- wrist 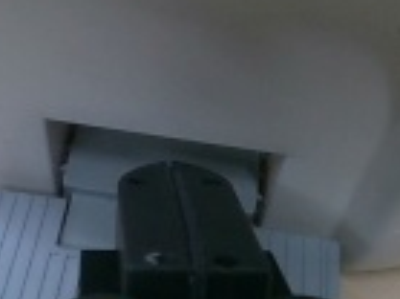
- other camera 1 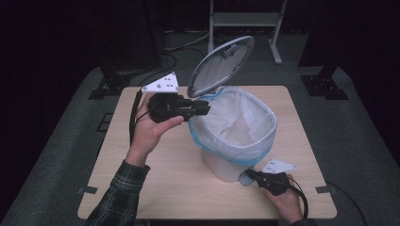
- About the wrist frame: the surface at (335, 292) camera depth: 0.100 m
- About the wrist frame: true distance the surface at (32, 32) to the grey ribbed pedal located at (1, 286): 0.037 m
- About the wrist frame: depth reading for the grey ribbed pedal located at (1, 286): 0.086 m
